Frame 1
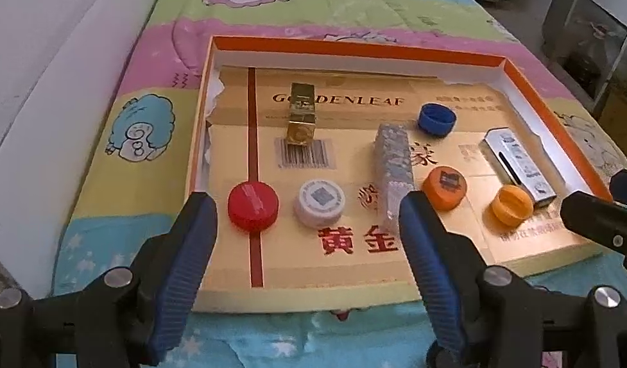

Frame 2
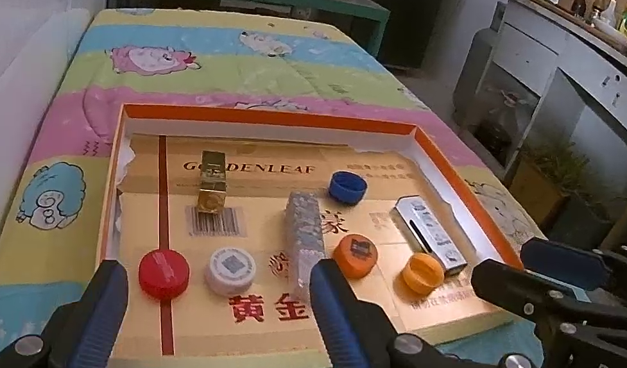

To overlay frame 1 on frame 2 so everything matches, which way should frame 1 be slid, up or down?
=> Down.
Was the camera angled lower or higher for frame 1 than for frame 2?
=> Lower.
